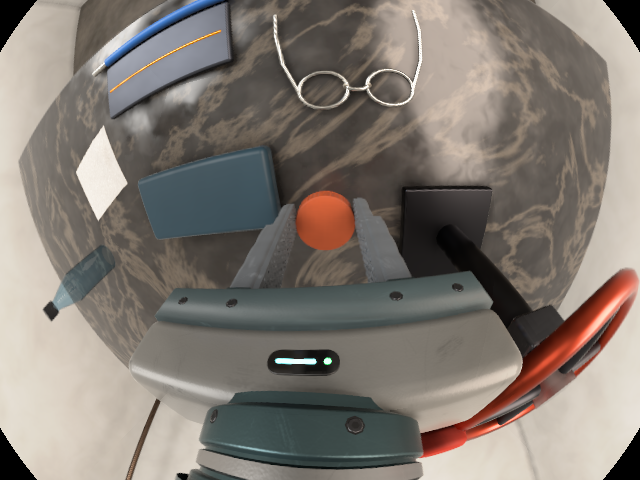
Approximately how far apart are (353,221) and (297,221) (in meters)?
0.050

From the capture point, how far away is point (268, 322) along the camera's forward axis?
0.218 feet

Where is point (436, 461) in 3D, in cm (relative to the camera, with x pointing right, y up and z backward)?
(82.0, -155.9, -85.5)

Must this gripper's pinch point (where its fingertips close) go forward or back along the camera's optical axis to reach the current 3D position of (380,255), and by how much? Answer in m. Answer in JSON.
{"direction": "back", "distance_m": 0.095}

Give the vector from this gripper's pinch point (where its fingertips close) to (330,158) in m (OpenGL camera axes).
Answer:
(0.007, 0.066, -0.032)

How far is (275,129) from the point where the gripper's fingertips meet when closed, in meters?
0.113

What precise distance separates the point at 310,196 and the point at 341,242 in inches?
2.01

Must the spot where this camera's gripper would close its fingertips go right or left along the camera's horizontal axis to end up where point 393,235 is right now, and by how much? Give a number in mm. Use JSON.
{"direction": "right", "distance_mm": 91}

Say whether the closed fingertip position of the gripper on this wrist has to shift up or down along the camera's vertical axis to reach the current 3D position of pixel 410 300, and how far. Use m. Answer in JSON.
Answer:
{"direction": "down", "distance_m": 0.045}

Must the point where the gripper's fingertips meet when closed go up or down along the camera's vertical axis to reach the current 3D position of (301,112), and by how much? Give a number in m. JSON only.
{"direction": "up", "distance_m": 0.113}

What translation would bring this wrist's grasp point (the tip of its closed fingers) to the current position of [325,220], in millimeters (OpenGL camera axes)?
(0, -8, 10)

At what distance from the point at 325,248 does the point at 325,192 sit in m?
0.052

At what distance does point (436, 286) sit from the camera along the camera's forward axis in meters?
0.071

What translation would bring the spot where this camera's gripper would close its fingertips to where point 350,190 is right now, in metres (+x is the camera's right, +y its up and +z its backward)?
(0.031, 0.033, -0.048)

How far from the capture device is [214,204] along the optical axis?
0.239 metres

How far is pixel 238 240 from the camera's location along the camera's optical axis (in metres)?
0.293

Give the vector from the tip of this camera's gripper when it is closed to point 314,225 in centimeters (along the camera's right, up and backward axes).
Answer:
(-1.0, -1.2, 0.7)

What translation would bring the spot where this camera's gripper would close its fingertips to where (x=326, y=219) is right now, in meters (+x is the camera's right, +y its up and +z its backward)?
(0.001, -0.007, 0.010)

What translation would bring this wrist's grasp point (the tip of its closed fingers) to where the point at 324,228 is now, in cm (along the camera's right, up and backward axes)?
(-0.1, -1.5, 0.6)

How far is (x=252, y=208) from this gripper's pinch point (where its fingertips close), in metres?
0.087
